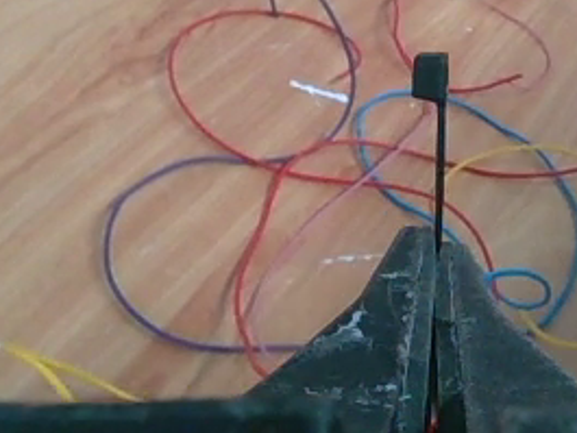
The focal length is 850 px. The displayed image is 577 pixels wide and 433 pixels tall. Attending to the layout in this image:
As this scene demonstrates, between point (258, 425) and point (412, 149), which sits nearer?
point (258, 425)

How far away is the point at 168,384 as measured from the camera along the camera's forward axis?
27.0cm

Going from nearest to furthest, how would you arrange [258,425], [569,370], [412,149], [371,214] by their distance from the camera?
[258,425] → [569,370] → [371,214] → [412,149]

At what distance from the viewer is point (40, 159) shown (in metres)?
0.325

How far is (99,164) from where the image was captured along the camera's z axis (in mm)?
327

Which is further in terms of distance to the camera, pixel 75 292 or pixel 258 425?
pixel 75 292

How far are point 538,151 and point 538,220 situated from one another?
40mm

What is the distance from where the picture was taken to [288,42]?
385 millimetres

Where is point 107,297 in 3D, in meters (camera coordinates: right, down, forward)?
(-0.056, 0.025, 0.289)

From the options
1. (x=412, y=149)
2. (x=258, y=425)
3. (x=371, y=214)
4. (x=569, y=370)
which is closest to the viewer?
(x=258, y=425)

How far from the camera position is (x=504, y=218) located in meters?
0.326

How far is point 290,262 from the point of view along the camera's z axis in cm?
30.4

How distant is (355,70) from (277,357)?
15.0 cm

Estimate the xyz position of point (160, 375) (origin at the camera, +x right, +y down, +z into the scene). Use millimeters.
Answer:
(-38, 48, 272)

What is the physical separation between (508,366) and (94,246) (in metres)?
0.231

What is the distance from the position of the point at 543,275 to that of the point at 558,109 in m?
0.099

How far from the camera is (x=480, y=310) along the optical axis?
0.105 metres

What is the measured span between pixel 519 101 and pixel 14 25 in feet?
0.720

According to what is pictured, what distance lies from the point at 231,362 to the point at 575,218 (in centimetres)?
14.9

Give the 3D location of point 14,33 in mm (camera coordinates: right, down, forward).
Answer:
(-112, -76, 370)

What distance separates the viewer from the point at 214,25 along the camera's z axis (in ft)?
1.274

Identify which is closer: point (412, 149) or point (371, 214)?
point (371, 214)

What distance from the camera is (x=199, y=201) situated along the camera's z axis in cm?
31.8
